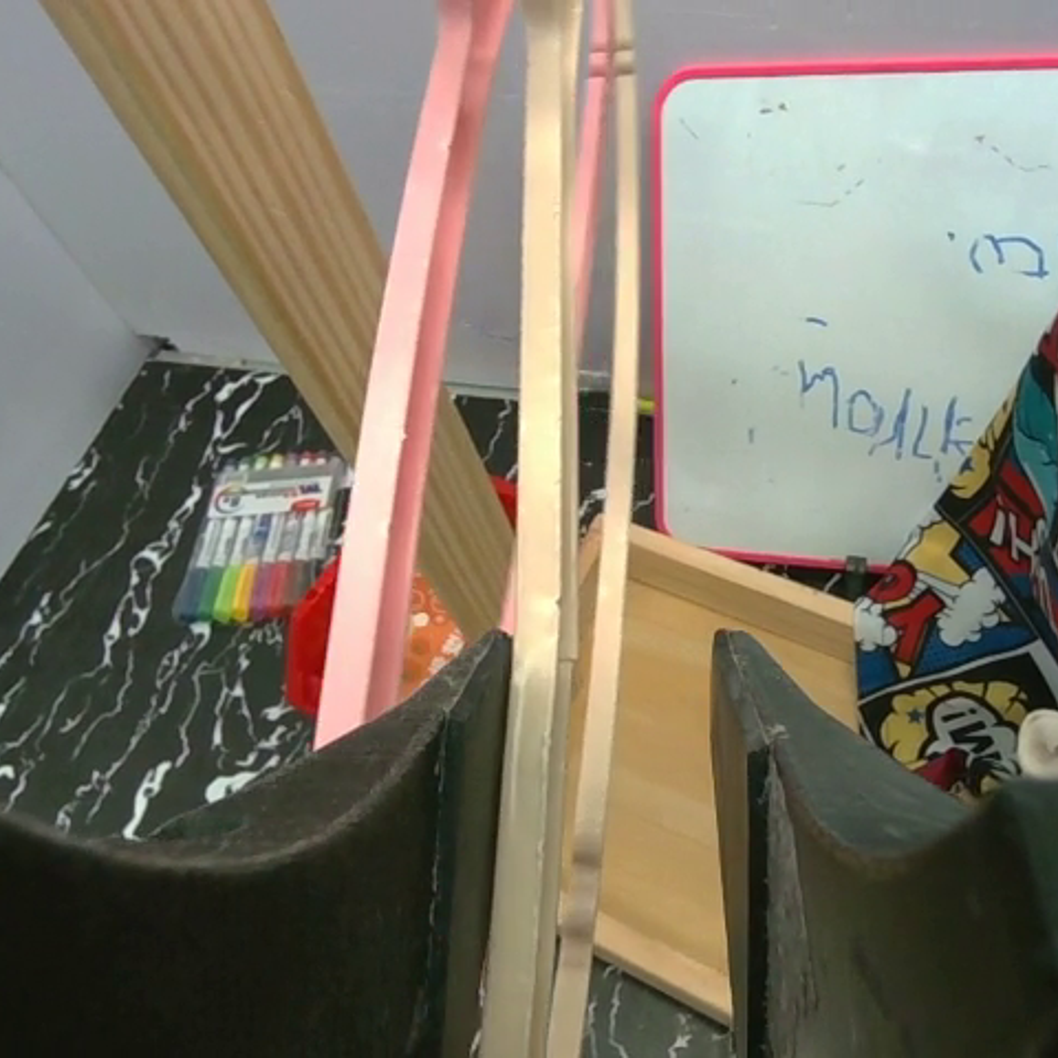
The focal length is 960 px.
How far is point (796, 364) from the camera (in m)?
0.585
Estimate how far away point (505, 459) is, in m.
0.726
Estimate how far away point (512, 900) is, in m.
0.125
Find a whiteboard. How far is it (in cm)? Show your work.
Location: (882, 192)
Edges: (924, 65), (924, 510)
Size in pixels = 510 - 65 = 445 px
Actual size: about 25.3 cm
Distance = focal length * actual size / size in pixels = 960 * 25.3 / 445 = 54.6 cm
